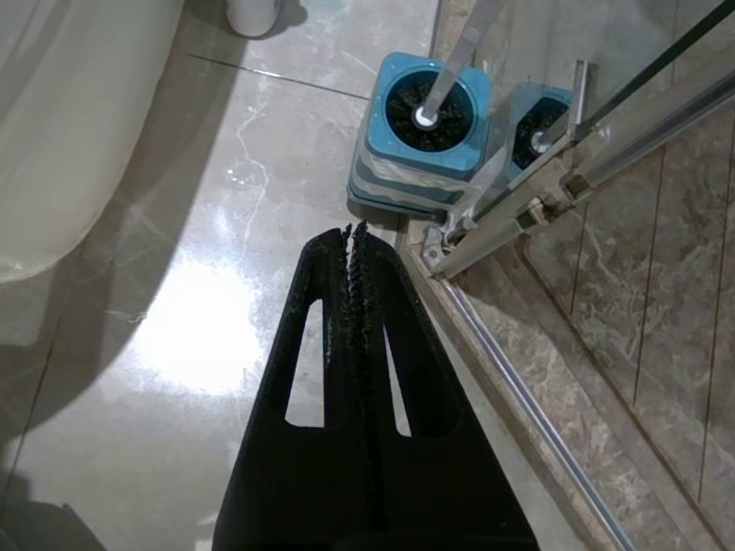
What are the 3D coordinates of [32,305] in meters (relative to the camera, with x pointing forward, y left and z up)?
(0.605, 0.363, -0.032)

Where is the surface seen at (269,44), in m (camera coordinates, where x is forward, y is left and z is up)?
(0.710, 0.120, 0.277)

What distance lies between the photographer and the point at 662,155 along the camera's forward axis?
2.483ft

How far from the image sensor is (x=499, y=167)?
0.50m

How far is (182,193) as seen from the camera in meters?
0.66

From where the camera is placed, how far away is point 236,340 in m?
0.64

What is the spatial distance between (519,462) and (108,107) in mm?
558

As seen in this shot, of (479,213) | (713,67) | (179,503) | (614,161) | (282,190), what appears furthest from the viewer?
(282,190)

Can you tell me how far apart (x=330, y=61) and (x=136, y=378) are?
43.1 cm

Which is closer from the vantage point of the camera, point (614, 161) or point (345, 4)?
point (614, 161)

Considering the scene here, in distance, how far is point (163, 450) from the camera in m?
0.60

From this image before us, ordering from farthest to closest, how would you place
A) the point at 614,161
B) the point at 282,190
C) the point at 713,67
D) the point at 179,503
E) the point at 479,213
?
the point at 282,190 → the point at 179,503 → the point at 479,213 → the point at 614,161 → the point at 713,67

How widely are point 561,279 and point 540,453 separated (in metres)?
0.19

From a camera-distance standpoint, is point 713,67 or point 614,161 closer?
point 713,67

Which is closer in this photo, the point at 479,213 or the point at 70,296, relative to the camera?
the point at 479,213

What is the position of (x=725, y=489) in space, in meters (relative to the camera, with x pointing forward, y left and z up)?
(0.684, -0.375, -0.227)

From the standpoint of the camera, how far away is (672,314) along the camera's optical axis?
27.67 inches

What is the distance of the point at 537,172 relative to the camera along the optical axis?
40.9 centimetres

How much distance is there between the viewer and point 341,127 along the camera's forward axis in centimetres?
71.0

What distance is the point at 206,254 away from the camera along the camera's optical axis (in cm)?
64.9

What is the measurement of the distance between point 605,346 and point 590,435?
0.10 meters

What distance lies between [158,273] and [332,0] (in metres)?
0.40

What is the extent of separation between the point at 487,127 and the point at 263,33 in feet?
1.06
